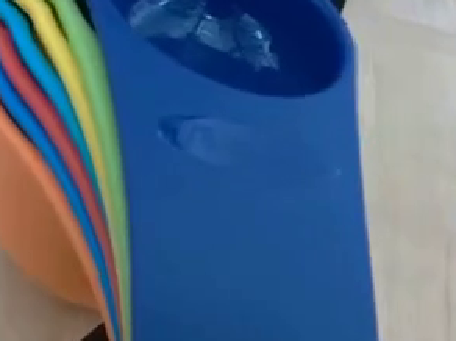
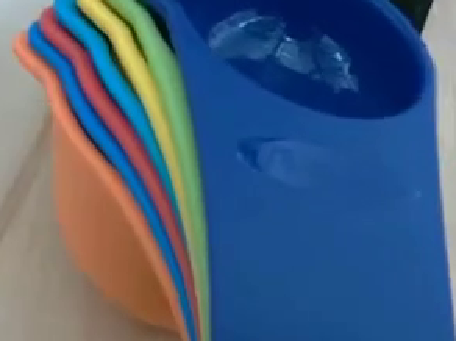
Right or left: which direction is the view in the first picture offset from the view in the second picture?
Right.
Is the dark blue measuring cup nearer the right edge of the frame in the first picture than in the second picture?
No.
